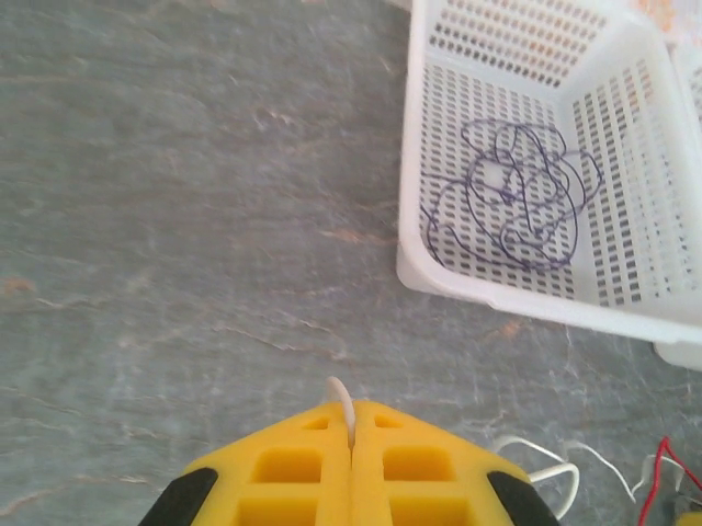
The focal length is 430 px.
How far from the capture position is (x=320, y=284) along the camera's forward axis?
1.131ft

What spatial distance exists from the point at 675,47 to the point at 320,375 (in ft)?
1.571

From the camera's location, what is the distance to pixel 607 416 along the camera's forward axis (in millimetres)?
373

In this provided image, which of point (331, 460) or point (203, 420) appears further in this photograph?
point (203, 420)

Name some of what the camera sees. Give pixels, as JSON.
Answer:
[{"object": "white cable", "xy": [342, 397]}]

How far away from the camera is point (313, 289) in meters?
0.341

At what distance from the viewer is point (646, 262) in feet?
1.214

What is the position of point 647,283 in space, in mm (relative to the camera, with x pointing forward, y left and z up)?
(361, -255, -16)

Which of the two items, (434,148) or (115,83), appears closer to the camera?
(115,83)

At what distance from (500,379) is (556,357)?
0.064m

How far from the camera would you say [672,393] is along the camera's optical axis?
40.1 centimetres

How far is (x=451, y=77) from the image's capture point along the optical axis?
466mm

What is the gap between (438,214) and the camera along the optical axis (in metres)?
0.394

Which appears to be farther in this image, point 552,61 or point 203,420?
point 552,61

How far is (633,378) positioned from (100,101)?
0.527 metres

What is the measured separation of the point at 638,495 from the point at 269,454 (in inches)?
16.28

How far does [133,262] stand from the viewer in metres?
0.311

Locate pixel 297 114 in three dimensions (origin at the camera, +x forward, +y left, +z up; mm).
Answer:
(399, 44, 139)
